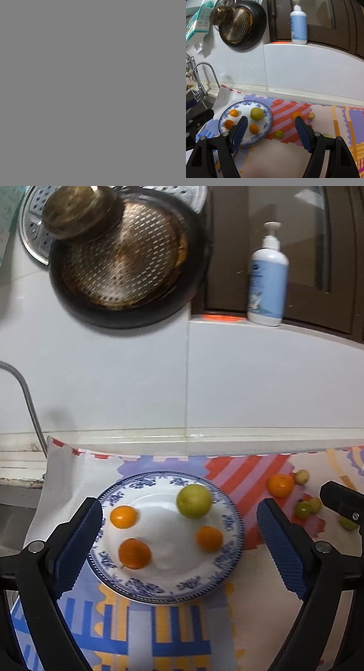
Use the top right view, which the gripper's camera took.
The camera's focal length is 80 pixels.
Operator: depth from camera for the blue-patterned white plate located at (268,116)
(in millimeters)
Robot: 306 mm.
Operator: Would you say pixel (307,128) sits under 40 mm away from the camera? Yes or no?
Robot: No.
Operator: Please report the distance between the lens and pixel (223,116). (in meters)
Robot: 0.299 m.
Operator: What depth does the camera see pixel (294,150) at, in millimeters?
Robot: 201 mm.
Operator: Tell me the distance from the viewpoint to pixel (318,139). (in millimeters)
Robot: 62 mm.
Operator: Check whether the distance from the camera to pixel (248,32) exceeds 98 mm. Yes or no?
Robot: Yes.
